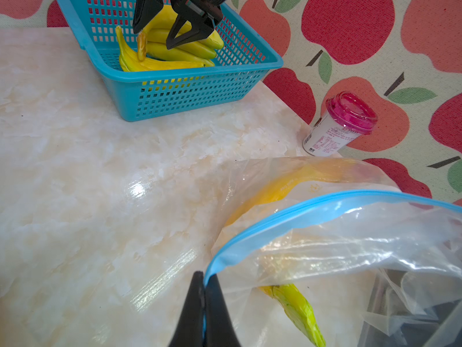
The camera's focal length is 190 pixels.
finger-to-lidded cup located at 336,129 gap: 390mm.
